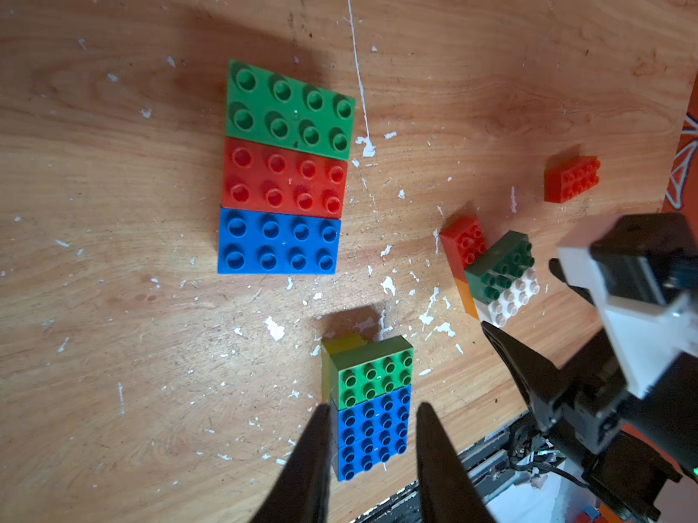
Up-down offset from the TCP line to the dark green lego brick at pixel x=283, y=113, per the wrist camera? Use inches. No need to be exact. up by 3
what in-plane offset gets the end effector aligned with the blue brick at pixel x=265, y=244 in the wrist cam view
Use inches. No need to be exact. left by 2, up by 1
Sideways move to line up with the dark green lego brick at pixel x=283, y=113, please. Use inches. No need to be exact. left by 2
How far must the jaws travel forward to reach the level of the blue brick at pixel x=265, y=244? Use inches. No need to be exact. 3
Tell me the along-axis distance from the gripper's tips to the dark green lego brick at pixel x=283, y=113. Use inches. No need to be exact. 4
